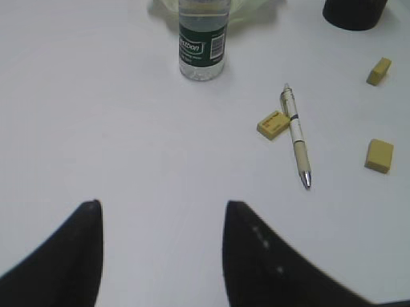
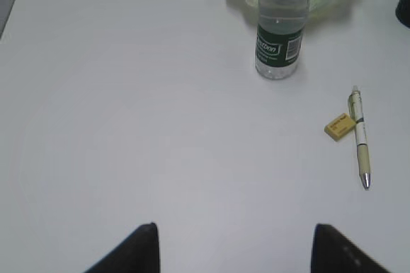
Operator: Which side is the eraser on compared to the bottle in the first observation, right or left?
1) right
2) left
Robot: 1
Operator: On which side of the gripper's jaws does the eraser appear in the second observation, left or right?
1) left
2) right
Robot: 2
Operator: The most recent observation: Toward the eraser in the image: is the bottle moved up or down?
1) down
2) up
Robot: 1
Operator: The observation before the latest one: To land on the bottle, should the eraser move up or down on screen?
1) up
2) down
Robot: 1
